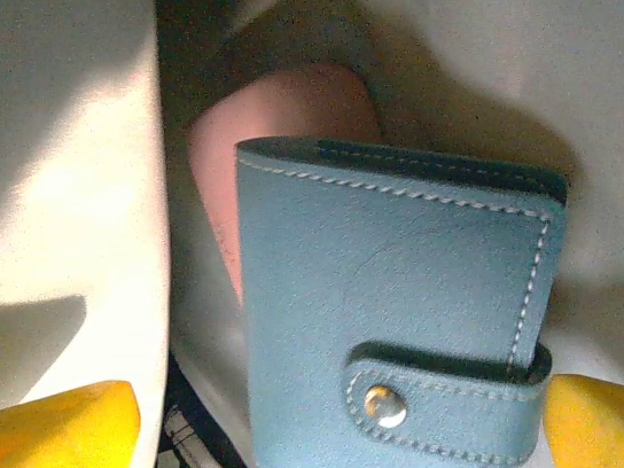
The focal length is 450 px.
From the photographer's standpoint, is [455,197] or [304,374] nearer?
[455,197]

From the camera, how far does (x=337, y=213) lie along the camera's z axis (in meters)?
0.09

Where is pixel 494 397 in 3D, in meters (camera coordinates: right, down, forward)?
(0.034, 0.030, 0.083)

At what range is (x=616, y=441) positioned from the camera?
0.226ft

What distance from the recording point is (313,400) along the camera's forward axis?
0.10 m

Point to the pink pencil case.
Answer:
(283, 116)

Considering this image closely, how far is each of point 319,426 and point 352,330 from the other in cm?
2.8

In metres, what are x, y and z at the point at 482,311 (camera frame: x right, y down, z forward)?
(0.031, 0.014, 0.081)

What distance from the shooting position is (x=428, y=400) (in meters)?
0.09

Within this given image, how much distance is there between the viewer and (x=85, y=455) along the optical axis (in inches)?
3.03

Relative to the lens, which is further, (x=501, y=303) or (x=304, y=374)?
(x=304, y=374)

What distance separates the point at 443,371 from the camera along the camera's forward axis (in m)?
0.09

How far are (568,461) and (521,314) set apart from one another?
3.1cm

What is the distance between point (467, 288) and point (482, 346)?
12 millimetres

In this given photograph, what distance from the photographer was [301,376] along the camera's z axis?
0.332ft

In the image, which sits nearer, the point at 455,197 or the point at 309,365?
the point at 455,197

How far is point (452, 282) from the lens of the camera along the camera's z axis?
8.1 cm

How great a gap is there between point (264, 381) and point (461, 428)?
4.5 cm
